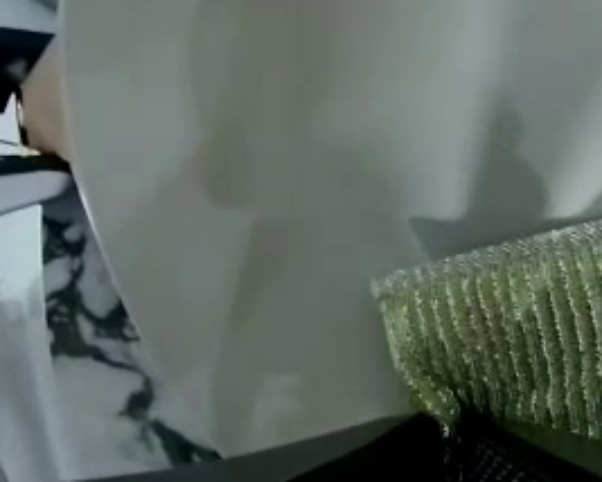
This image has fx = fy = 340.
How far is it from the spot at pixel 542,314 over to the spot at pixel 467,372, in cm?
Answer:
Roughly 2.5cm.
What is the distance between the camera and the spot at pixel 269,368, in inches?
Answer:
About 4.9in from the camera.
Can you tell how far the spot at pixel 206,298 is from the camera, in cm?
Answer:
Roughly 13.8cm.
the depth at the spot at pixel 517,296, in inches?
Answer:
Approximately 2.8in.
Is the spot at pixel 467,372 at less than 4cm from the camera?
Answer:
No
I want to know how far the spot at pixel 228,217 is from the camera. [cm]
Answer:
Maybe 13.1cm.
